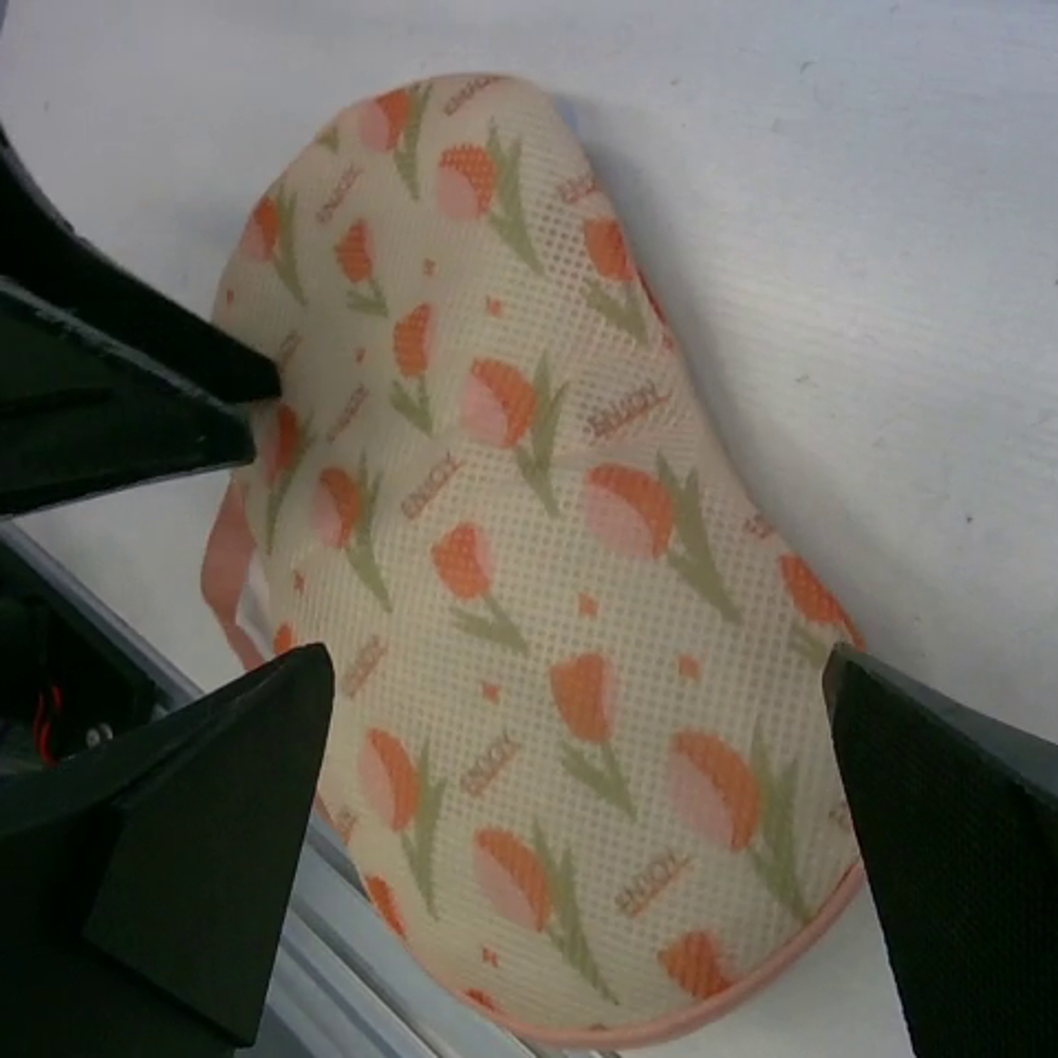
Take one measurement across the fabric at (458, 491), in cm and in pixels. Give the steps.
Actual span ≈ 29.6 cm
Edges: (280, 177), (744, 996)
Apparent span = √((744 - 280)² + (996 - 177)²) = 941 px
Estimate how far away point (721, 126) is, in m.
0.28
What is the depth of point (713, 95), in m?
0.28
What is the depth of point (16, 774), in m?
0.48
